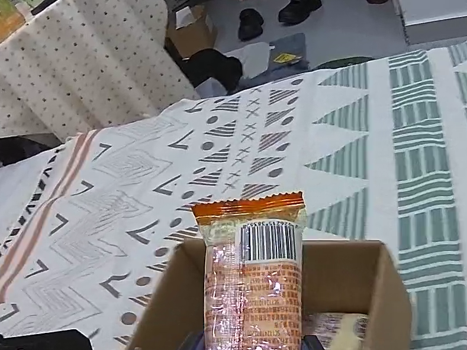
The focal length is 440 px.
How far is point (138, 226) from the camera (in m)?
0.544
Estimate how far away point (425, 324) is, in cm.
30.1
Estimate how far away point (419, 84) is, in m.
0.485
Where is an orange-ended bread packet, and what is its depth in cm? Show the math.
Position in the image: (252, 239)
Edges: (205, 310), (301, 310)
Size in the image = 301 − 205 = 96 px
True size ≈ 3.2 cm
Distance = focal length × true size ÷ size in the image = 440 × 3.2 ÷ 96 = 14.7 cm
